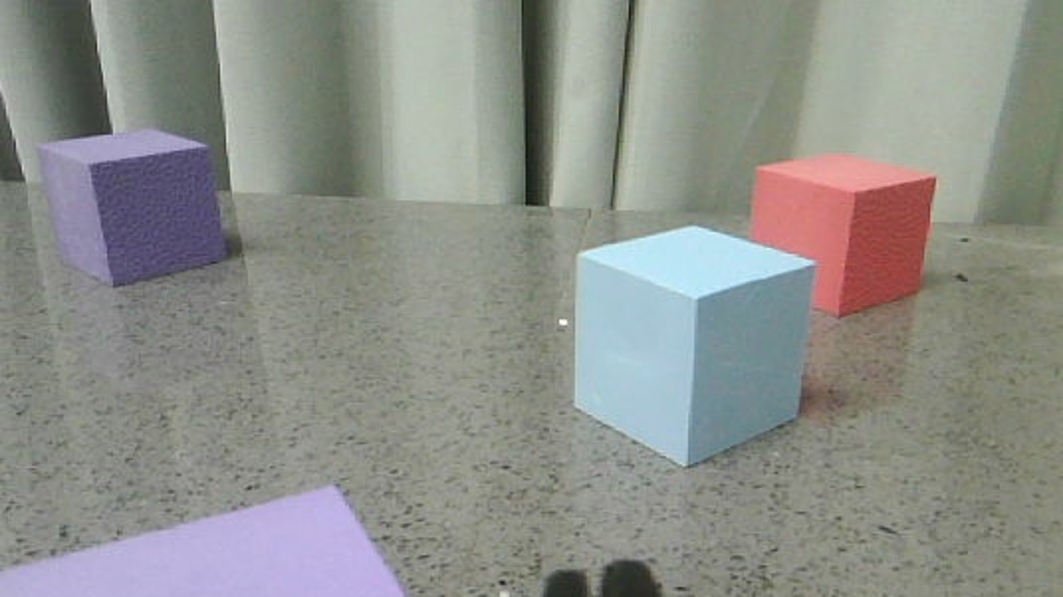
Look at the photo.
<question>How far back from the lens is the blue block at <693, 316>, in cm? A rough figure will do. Leave out the unit.</question>
<answer>31</answer>
<question>Does the pink cube at <851, 213> measure less than 6 cm from side to side? Reply YES or NO.</question>
<answer>NO</answer>
<question>how wide the blue block at <693, 316> is, in cm? A rough figure will do. Leave out the unit.</question>
<answer>8</answer>
<question>Check whether the width of the purple cube at <133, 207> is under 4 cm. Reply YES or NO.</question>
<answer>NO</answer>
<question>Distance from the purple cube at <133, 207> to the blue block at <693, 316>, in cm? A rough figure will do. Leave out the unit.</question>
<answer>31</answer>
